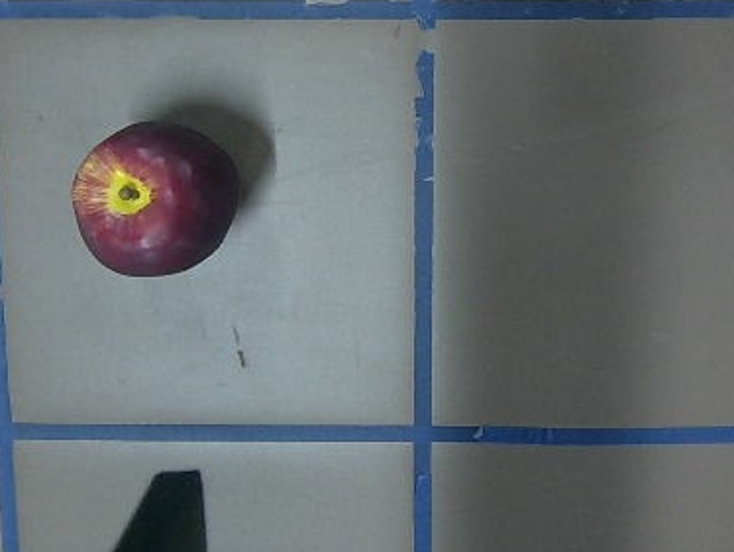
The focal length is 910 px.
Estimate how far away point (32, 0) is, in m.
0.485
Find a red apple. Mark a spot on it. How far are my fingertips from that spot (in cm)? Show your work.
Where the fingertips would meet: pixel (476, 485), depth: about 16.0 cm
Red apple: pixel (157, 185), depth: about 42.4 cm
Forward = object depth - fingertip depth = 42.4 - 16.0 = 26.4 cm
Right of the fingertips: about -12.8 cm
Down from the fingertips: about -4.5 cm
Total distance = sqrt(forward^2 + right^2 + down^2) = sqrt(26.4^2 + (-12.8)^2 + (-4.5)^2) = 29.7 cm
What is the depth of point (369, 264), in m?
0.504
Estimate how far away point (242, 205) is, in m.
0.501
